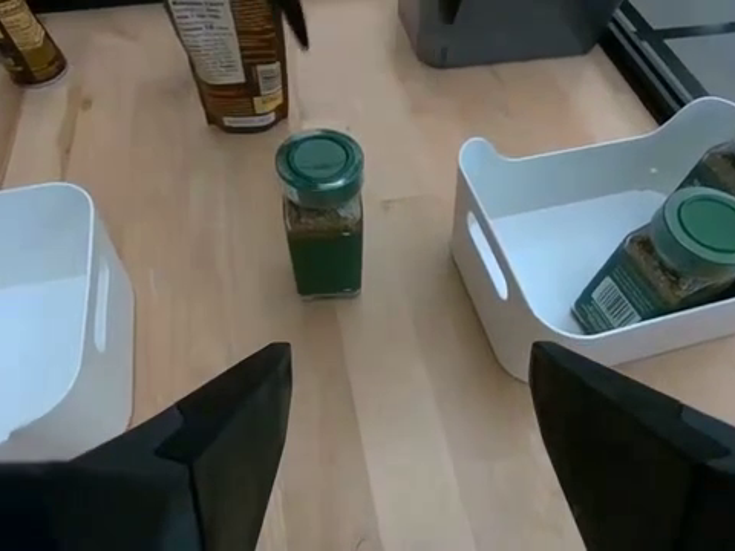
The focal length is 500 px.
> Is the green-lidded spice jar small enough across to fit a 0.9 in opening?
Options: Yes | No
No
